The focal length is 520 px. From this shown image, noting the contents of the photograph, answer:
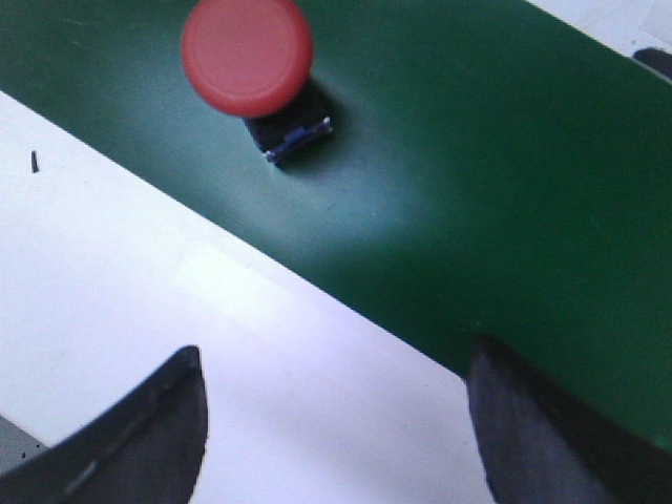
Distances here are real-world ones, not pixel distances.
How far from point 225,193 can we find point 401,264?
0.268ft

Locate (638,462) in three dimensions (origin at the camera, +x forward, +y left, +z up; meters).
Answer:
(0.067, -0.039, -0.029)

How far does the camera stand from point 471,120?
21.8cm

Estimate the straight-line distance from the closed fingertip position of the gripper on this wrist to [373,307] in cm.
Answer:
10.4

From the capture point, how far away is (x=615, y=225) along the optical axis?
0.214 metres

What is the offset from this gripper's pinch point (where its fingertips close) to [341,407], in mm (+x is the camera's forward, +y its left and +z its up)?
(168, -2, -60)

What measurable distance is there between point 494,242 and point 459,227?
1.5 centimetres

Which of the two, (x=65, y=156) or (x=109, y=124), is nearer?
(x=109, y=124)

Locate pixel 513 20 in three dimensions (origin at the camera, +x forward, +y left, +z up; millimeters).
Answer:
(217, -75, 91)

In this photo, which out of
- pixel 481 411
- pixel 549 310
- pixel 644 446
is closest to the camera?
pixel 644 446

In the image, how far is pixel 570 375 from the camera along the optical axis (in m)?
0.214

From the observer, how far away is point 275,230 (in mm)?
222

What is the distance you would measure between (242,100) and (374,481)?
0.232 meters

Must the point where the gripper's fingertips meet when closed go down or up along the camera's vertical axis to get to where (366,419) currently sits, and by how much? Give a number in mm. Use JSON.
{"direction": "down", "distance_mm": 66}

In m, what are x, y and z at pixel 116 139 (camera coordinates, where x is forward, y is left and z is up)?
(0.226, 0.094, 0.044)

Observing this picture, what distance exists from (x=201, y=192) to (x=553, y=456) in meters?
0.180

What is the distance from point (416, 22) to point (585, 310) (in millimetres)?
139

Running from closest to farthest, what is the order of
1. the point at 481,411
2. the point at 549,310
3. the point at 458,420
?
the point at 481,411
the point at 549,310
the point at 458,420

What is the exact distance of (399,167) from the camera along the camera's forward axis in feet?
0.721

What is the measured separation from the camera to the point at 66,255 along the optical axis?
0.961 ft

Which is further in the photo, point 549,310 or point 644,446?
point 549,310

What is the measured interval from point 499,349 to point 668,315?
0.149 m

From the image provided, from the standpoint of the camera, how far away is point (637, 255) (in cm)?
21.3

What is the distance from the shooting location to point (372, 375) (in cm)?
28.5

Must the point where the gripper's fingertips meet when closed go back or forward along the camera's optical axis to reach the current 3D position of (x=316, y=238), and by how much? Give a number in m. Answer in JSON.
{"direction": "forward", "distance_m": 0.104}

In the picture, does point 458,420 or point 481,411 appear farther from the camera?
point 458,420

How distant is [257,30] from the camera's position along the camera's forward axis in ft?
0.401
